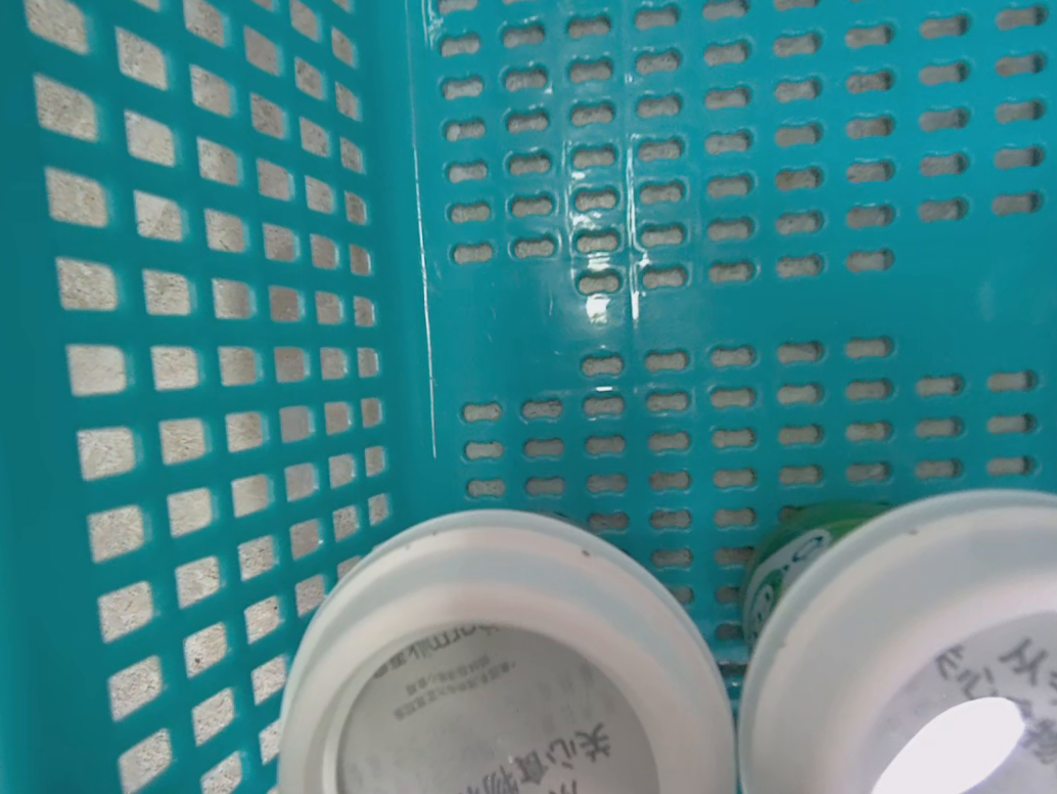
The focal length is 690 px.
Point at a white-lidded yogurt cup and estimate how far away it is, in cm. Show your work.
Pixel: (504, 772)
Opposite edges: (279, 766), (733, 766)
Span in the image = 733 - 279 = 454 px
True span ≈ 6.7 cm
Distance from the camera = focal length × true span / span in the image = 690 × 6.7 / 454 = 10.2 cm
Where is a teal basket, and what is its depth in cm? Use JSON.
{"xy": [661, 170], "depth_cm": 15.8}
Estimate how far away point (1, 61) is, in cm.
8.0
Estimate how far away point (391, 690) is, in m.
0.107
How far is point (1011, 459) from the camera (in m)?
0.156
